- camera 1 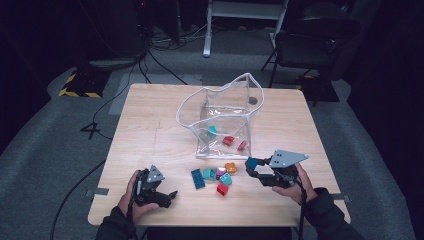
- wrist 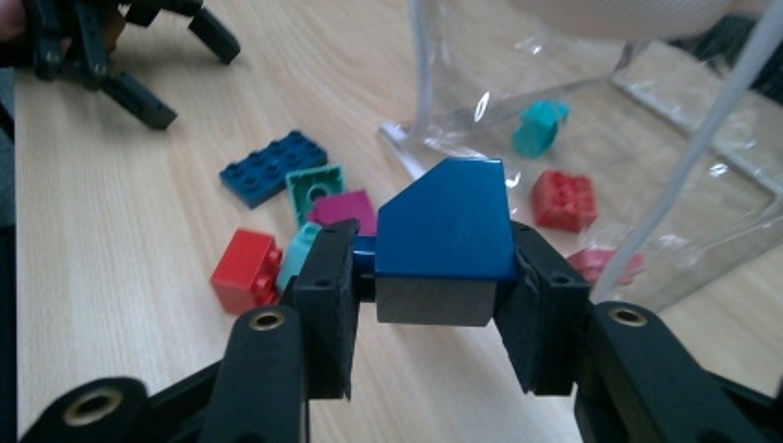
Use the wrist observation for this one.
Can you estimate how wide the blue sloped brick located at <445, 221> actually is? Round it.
3 cm, roughly.
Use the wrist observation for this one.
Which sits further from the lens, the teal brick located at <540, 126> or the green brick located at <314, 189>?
The teal brick lies farther out.
